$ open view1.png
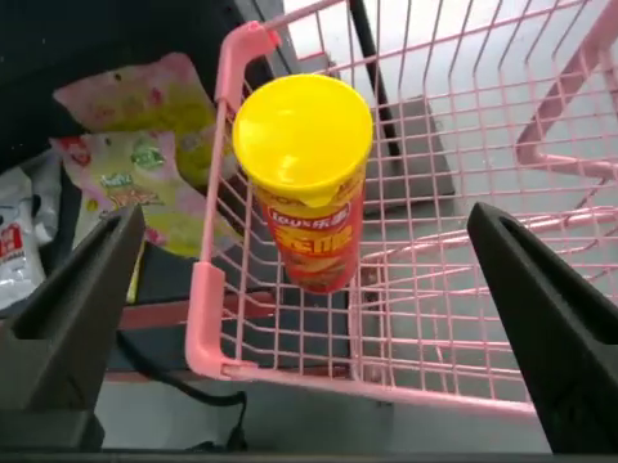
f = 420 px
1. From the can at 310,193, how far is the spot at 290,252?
Around 0.104 meters, point to point.
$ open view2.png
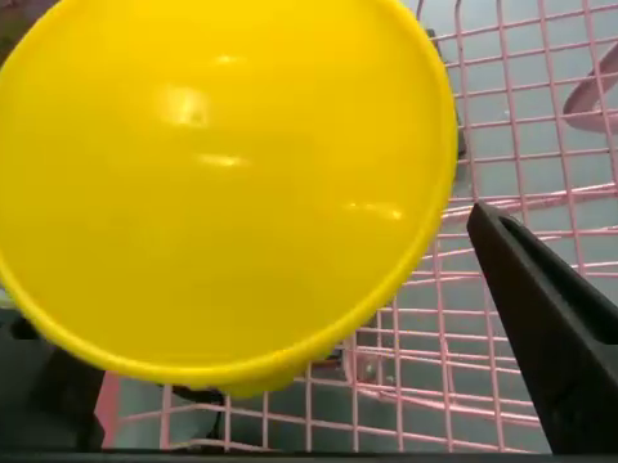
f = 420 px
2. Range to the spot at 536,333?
That's 0.093 meters.
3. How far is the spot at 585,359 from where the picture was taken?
0.079 meters.
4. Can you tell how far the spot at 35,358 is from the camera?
0.070 meters from the camera.
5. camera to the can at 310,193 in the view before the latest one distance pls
It's 0.202 meters away.
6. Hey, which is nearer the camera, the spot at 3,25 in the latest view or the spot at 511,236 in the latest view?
It's the spot at 511,236 in the latest view.
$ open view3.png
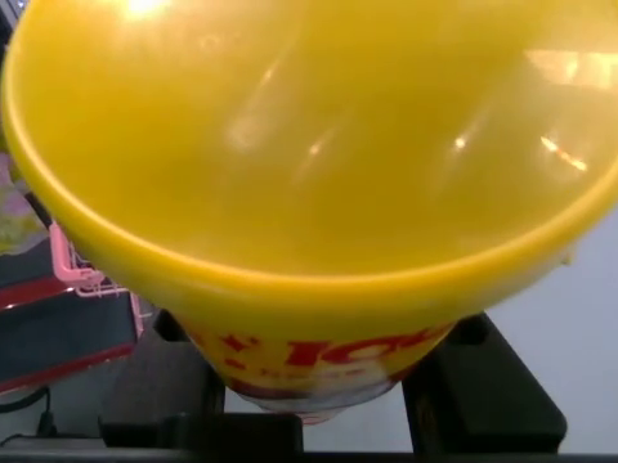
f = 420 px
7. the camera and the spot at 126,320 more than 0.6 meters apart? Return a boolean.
true
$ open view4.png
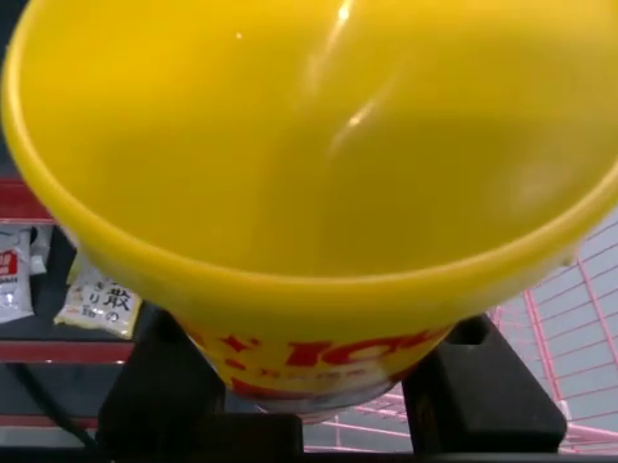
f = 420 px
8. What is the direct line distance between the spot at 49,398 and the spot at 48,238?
Around 0.481 meters, point to point.
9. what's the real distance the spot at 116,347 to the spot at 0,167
It's about 0.435 meters.
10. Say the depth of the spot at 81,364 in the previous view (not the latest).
Roughly 1.017 meters from the viewpoint.
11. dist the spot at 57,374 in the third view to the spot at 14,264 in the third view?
roughly 0.475 meters
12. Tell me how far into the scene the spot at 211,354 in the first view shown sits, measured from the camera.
Roughly 0.272 meters from the viewpoint.
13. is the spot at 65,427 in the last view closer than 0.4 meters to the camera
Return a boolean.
false
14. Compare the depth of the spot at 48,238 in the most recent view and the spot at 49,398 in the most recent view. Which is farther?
The more distant is the spot at 49,398 in the most recent view.
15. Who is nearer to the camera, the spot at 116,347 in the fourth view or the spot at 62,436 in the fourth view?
The nearer one is the spot at 116,347 in the fourth view.
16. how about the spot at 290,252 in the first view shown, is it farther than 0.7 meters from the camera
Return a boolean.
false
